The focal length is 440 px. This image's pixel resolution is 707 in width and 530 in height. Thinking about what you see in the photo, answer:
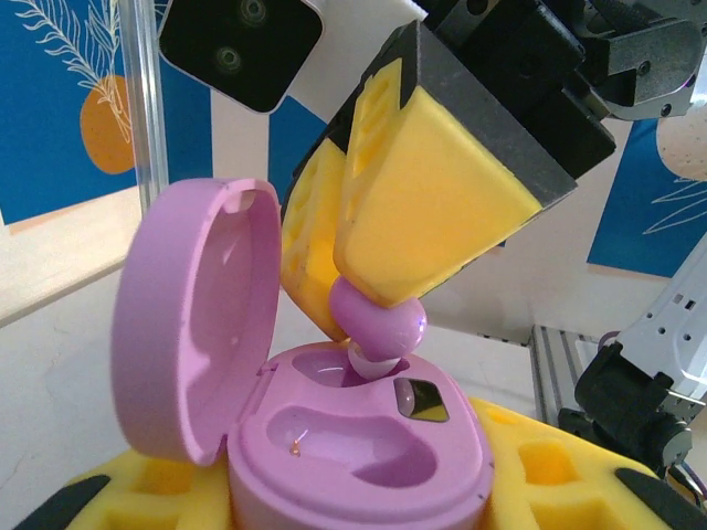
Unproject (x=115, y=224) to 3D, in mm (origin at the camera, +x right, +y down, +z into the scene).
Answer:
(-434, -69, 782)

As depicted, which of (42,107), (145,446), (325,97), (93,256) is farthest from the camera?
(93,256)

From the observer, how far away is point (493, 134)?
0.09 meters

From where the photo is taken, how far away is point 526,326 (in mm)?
737

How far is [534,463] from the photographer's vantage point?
0.228 ft

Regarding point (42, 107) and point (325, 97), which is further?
point (42, 107)

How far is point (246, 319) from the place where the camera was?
9.3 cm

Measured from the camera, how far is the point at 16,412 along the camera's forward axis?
1.500 feet

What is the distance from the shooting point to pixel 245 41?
0.13m

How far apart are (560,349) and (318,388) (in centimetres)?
68.4

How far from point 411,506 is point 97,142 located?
0.82m

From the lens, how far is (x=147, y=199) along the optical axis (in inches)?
32.60

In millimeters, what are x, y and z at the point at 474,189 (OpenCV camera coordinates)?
(22, -13, 80)

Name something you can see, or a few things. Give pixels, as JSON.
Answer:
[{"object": "purple case", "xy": [365, 480]}]

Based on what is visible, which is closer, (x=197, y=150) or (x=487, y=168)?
(x=487, y=168)

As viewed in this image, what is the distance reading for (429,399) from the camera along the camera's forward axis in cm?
7.6

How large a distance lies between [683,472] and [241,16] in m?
0.56

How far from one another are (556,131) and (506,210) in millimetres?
57
